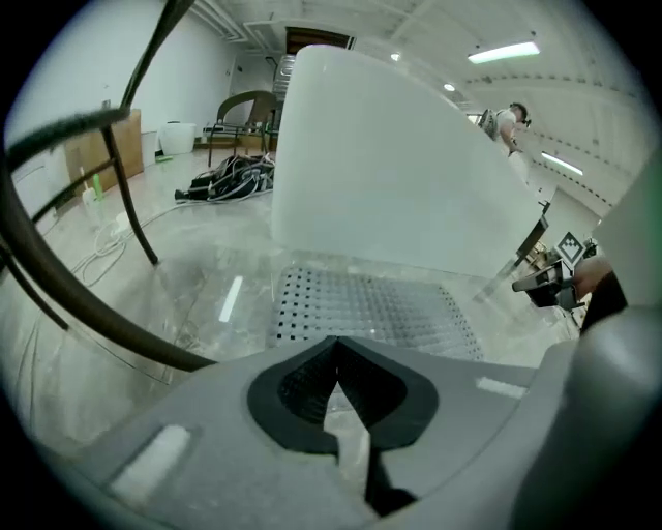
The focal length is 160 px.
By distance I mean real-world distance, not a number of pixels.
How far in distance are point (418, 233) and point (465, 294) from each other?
1.386 ft

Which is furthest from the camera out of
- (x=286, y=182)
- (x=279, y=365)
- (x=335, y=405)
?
(x=286, y=182)

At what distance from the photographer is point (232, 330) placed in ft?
0.943

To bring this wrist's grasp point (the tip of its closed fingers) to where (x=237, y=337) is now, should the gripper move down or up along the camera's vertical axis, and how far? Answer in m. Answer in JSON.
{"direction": "down", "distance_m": 0.108}

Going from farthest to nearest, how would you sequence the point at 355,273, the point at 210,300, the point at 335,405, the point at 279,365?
the point at 355,273 → the point at 210,300 → the point at 335,405 → the point at 279,365

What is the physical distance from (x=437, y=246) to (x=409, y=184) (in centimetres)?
31.7

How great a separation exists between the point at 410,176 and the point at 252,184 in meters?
0.775

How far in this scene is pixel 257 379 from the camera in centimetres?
5.5

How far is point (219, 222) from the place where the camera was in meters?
0.544

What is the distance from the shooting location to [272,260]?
1.547 ft

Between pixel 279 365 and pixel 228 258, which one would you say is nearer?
pixel 279 365

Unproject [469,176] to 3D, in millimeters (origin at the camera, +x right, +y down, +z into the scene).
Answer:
(446, -281, 381)

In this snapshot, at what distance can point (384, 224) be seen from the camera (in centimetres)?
50.3

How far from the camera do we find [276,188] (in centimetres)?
43.0

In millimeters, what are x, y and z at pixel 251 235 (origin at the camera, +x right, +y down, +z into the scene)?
(-302, -96, 534)

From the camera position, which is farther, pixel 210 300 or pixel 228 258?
pixel 228 258

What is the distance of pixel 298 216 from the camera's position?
18.35 inches

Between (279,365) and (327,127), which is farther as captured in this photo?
(327,127)

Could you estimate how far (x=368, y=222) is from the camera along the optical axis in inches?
19.45

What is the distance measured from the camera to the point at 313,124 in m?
0.302

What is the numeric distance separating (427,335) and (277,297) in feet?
1.438

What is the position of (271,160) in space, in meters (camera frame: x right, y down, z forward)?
(-0.439, -0.712, 0.953)

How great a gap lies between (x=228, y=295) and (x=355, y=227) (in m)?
0.420

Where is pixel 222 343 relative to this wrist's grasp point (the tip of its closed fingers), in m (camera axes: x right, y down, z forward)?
(-0.237, 0.116, 0.152)

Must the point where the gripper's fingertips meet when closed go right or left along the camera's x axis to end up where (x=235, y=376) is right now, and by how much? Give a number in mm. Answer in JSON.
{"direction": "left", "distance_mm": 52}

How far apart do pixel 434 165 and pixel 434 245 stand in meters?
0.328

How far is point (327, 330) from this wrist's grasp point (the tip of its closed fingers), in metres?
0.261
